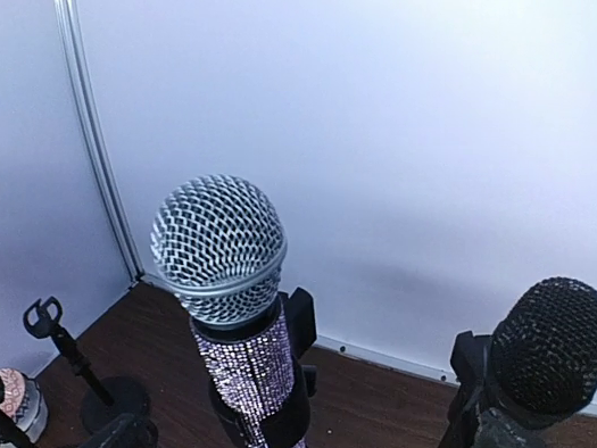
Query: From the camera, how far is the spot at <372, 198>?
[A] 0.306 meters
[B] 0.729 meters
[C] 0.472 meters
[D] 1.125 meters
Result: C
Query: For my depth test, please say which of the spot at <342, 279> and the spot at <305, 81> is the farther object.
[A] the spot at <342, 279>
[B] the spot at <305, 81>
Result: A
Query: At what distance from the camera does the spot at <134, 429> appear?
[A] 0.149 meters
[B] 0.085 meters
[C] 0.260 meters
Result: B
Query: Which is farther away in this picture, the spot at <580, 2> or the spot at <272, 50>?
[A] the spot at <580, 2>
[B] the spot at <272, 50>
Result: B
